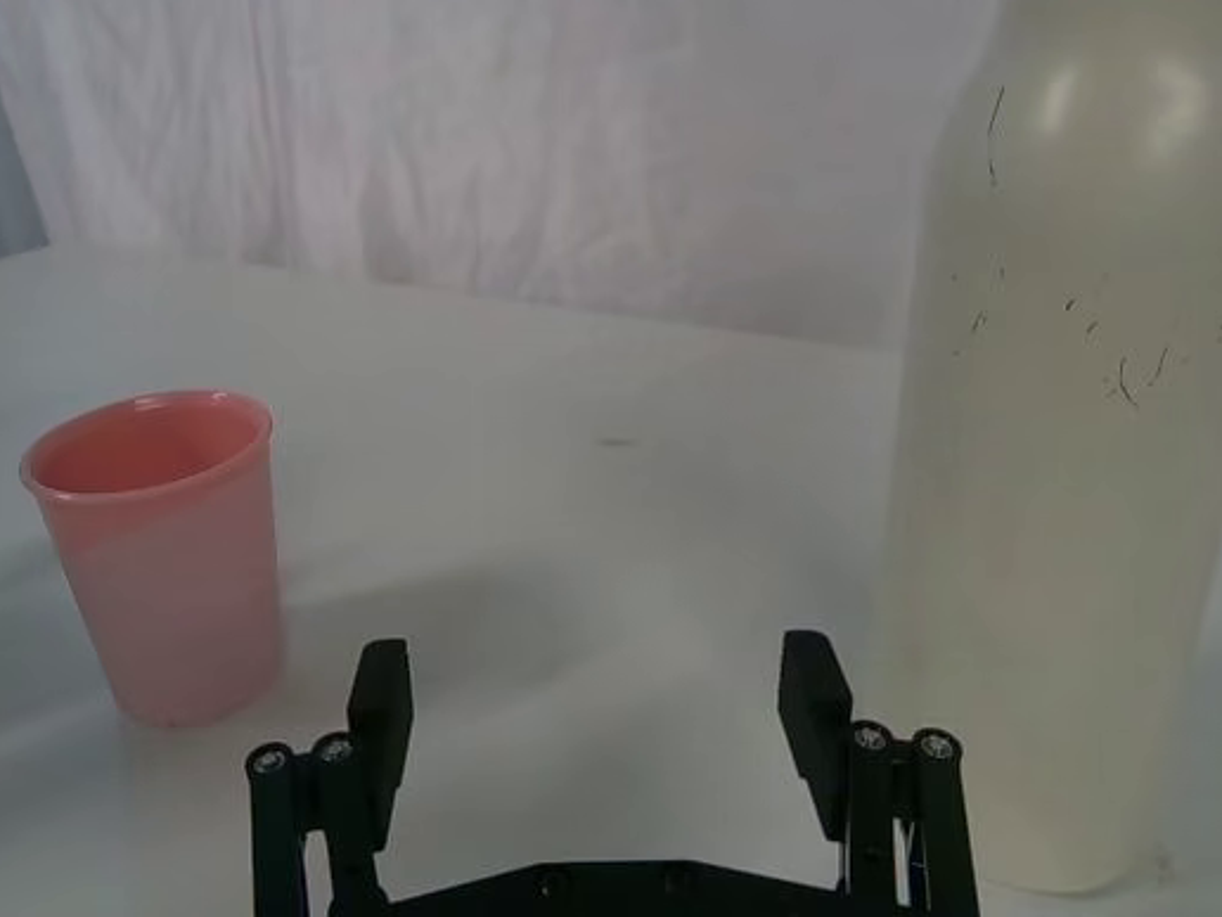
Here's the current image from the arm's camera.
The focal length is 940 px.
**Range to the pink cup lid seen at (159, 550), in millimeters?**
249 millimeters.

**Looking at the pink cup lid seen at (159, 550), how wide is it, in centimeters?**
5.7 centimeters.

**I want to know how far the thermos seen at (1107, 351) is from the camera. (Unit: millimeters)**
162 millimeters.

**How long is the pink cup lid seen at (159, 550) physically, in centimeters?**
10.0 centimeters.

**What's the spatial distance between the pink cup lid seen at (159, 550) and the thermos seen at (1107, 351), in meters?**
0.227 meters.

